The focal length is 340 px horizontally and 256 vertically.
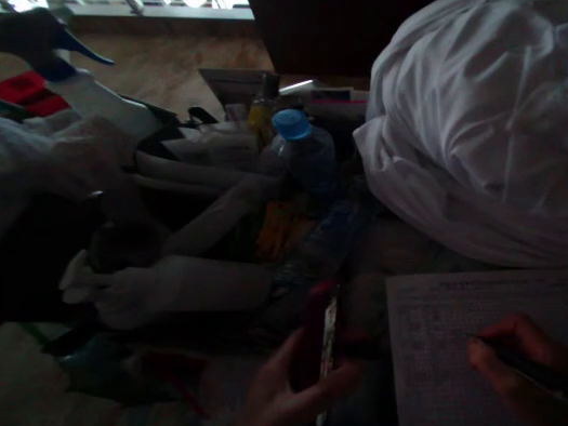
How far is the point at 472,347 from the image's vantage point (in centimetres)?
25.8

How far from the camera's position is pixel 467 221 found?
0.315 m

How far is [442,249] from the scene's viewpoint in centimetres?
40.2

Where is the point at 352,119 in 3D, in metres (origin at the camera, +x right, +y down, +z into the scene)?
(0.101, -0.182, 0.493)

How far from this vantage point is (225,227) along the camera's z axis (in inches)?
17.58

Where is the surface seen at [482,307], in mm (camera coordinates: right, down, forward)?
(206, 134, 318)

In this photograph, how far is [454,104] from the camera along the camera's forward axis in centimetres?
21.8

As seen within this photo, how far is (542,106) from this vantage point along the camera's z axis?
180 millimetres

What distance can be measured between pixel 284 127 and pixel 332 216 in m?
0.135

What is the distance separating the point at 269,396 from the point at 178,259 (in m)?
0.186

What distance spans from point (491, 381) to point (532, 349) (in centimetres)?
4.7

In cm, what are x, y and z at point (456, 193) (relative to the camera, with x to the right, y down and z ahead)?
(17.2, -2.6, 31.3)

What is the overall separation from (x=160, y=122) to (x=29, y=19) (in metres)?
0.157

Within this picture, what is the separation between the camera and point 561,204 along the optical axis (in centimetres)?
19.5

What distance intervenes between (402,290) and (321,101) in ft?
1.208

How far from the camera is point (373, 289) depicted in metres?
0.412

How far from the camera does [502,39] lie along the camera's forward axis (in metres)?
0.208
